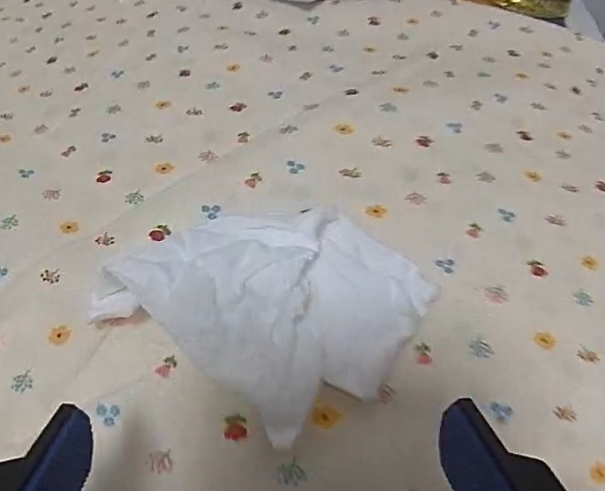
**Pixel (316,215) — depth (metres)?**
0.182 metres

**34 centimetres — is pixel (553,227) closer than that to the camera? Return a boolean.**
true

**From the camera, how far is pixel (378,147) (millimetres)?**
235 millimetres

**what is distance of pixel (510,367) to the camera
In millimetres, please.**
165 millimetres

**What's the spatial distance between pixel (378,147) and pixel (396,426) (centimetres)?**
12.8 centimetres

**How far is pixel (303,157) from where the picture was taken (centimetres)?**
22.8 centimetres

